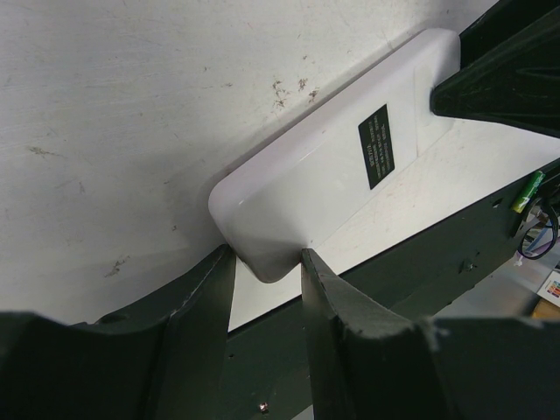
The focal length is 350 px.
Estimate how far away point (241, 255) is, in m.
0.131
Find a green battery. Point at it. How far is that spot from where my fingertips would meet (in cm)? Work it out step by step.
Where the fingertips would meet: pixel (266, 253), depth ≈ 14.9 cm
Green battery: pixel (531, 187), depth ≈ 33.2 cm
Forward = object depth - fingertip depth = 33.2 - 14.9 = 18.3 cm
Right of the fingertips ≈ 25.2 cm
Down from the fingertips ≈ -4.3 cm
Total distance = sqrt(forward^2 + right^2 + down^2) = sqrt(18.3^2 + 25.2^2 + (-4.3)^2) = 31.4 cm
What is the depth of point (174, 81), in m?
0.105
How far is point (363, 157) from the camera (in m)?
0.144
